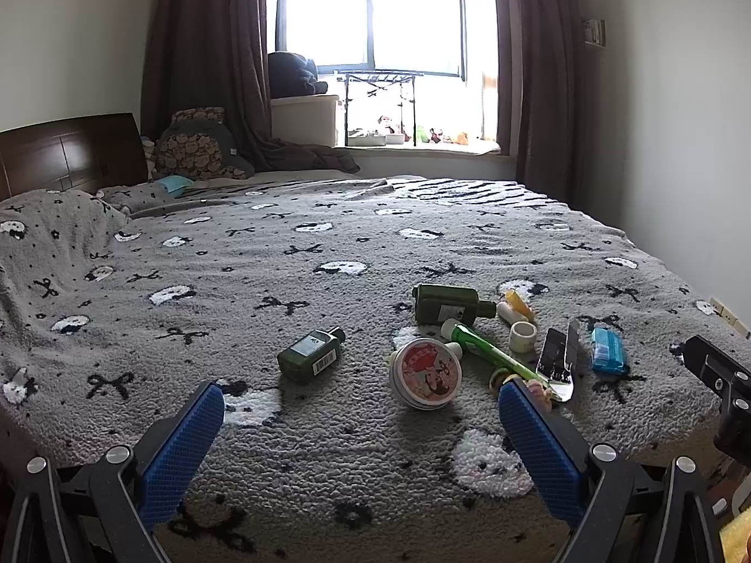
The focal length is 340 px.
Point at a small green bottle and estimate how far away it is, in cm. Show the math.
Pixel: (313, 354)
Edge pixels: (303, 338), (324, 369)
Size in the image = √((324 − 303)² + (369 − 338)²) = 37 px
True size ≈ 4.1 cm
Depth = focal length × true size / size in the image = 340 × 4.1 / 37 = 37.7 cm
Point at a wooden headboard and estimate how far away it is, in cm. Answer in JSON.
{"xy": [87, 154], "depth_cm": 102.1}
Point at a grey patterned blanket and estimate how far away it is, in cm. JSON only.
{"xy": [75, 319], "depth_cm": 43.9}
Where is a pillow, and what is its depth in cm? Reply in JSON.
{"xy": [197, 149], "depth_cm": 150.0}
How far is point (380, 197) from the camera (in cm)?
104.9
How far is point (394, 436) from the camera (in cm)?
27.5
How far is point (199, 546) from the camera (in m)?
0.205
